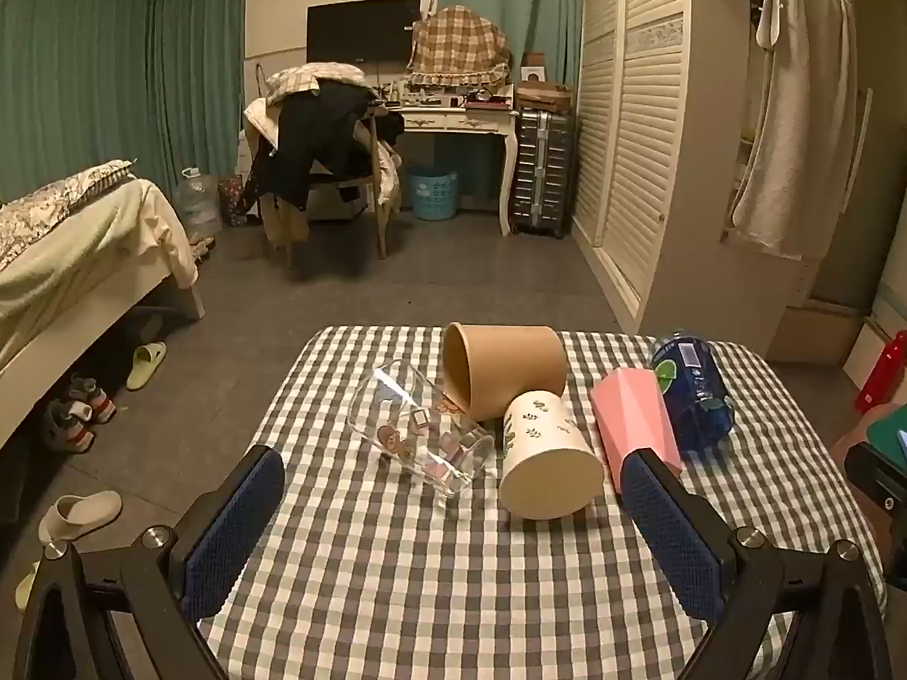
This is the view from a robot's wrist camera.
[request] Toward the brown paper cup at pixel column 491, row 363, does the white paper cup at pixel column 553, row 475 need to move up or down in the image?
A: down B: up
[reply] B
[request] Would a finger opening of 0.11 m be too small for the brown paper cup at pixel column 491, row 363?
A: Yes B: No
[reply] B
